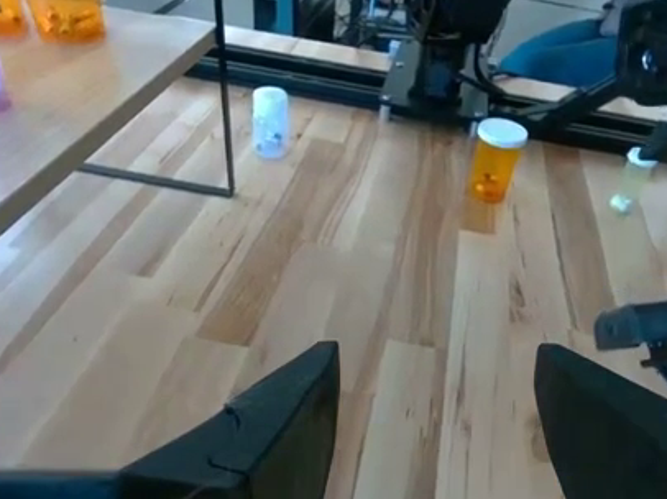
The white cap located at <503, 133> lies ahead of the gripper tips, along the gripper axis, by 410mm.
Taken left-right from the claw, the white cap located at <503, 133> is located 84mm to the right.
